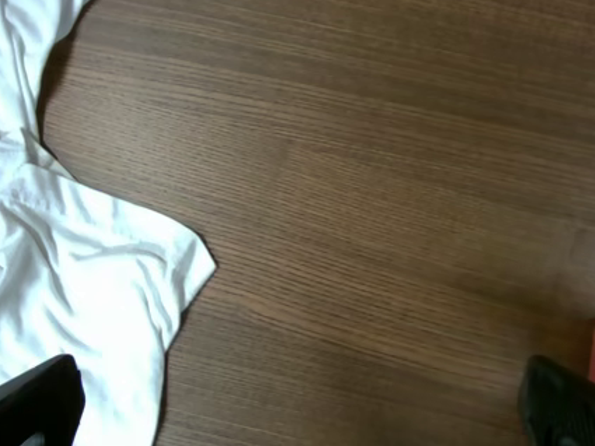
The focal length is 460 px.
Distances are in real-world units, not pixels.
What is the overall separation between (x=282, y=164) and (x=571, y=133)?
0.526ft

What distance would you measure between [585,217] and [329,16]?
0.179 meters

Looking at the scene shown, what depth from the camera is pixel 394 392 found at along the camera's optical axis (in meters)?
0.246

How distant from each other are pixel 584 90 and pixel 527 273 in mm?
106

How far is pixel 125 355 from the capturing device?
0.245 m

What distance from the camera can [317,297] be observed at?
0.248 meters

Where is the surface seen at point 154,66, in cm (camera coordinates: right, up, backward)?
(-7.9, 8.7, -25.2)

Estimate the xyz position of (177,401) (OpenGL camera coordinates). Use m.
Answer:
(-0.066, -0.098, -0.249)

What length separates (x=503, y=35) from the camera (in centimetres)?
24.7

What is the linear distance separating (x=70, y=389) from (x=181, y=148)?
0.176m

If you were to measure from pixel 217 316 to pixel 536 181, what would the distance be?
19.0cm

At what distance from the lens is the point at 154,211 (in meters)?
0.249

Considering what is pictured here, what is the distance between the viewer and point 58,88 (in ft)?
0.831

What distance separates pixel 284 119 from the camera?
0.819 ft

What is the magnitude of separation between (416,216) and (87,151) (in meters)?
0.185

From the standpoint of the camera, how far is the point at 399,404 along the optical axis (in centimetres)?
24.6

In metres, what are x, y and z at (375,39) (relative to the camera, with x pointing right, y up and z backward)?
(0.043, 0.102, -0.249)

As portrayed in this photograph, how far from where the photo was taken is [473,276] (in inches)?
9.66
